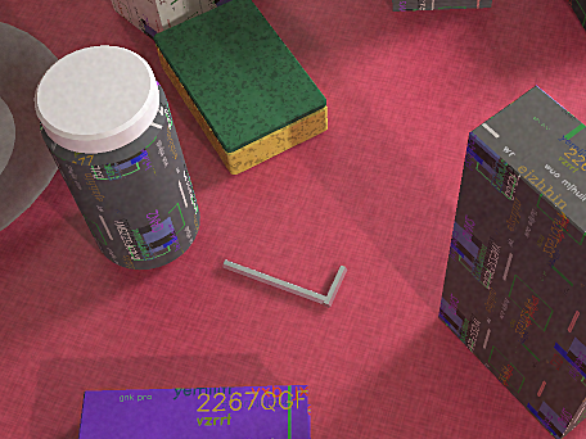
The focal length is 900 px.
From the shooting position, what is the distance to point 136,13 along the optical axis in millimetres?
650

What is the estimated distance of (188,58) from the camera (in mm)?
609

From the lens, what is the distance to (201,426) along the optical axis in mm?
477

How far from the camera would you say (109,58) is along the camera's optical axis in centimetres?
47.0

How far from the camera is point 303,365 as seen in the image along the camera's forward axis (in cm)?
52.4

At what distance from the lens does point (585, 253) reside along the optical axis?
0.354m

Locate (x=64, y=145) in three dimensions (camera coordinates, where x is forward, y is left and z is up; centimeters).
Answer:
(45.5, 11.5, 3.7)

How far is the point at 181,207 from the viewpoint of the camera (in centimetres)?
53.0

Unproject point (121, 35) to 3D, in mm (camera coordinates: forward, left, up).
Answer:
(667, 127, 136)

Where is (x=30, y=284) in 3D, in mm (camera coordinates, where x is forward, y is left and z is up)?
(564, 163, -40)

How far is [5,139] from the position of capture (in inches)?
24.36

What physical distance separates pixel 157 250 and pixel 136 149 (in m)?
0.097

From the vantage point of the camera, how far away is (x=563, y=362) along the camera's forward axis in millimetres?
428
